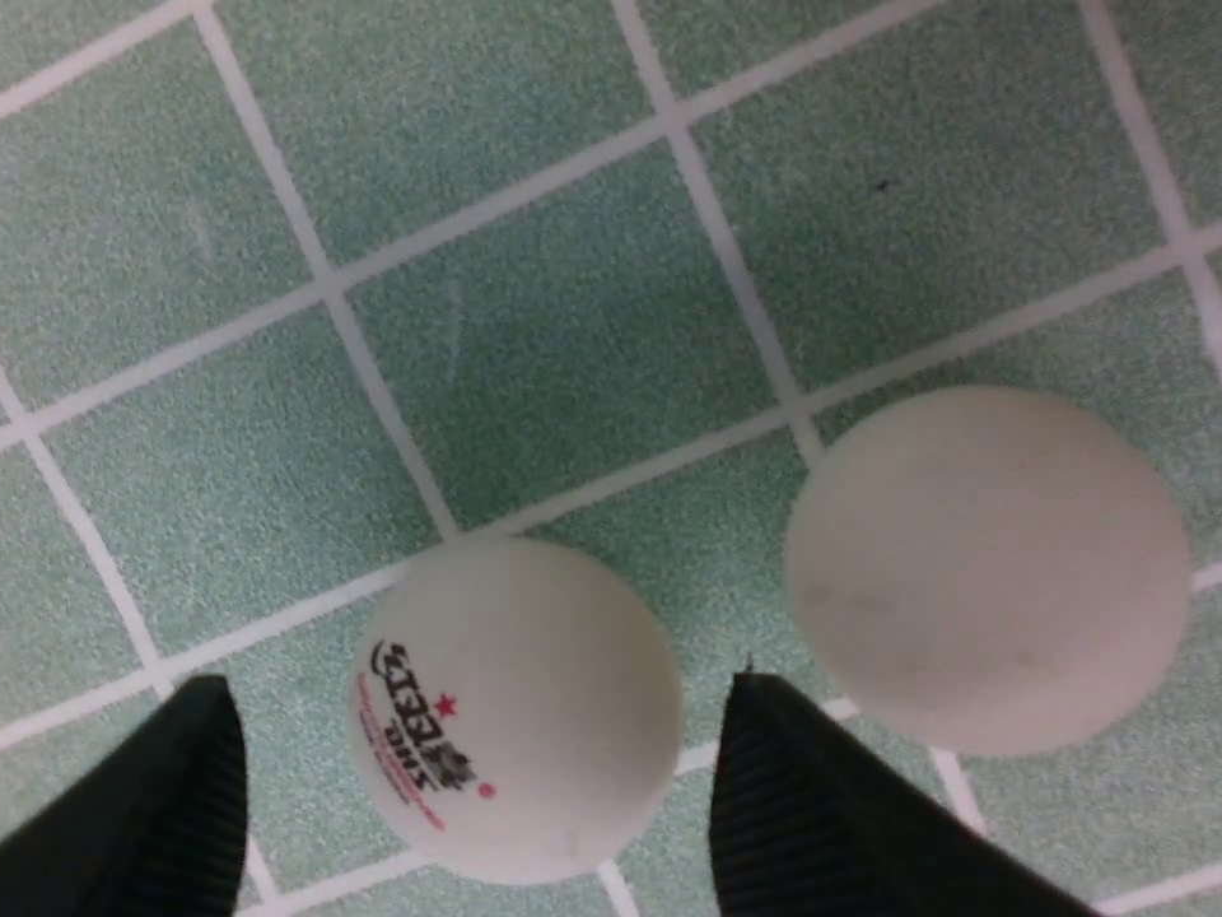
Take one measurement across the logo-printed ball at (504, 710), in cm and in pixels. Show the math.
Physical size ≈ 3.6 cm
Edges: (350, 704), (684, 718)
Size in pixels = √((684 - 350)² + (718 - 704)²) = 334 px
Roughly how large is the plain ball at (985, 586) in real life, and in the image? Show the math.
Physical size ≈ 3.8 cm
Edges: (963, 753), (1012, 389)
Size in pixels = √((1012 - 963)² + (753 - 389)²) = 367 px
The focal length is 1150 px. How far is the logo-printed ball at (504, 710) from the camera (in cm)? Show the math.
Depth = focal length · physical size / size in pixels = 1150 · 3.6 / 334 = 12.4 cm
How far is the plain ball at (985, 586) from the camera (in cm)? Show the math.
Depth = focal length · physical size / size in pixels = 1150 · 3.8 / 367 = 11.9 cm
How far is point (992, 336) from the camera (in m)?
0.14
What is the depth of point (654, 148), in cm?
14.2
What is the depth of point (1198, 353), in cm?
13.8
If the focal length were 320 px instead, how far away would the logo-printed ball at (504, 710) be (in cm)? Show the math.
Depth = focal length · physical size / size in pixels = 320 · 3.6 / 334 = 3.4 cm
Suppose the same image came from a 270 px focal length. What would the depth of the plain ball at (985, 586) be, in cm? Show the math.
Depth = focal length · physical size / size in pixels = 270 · 3.8 / 367 = 2.8 cm
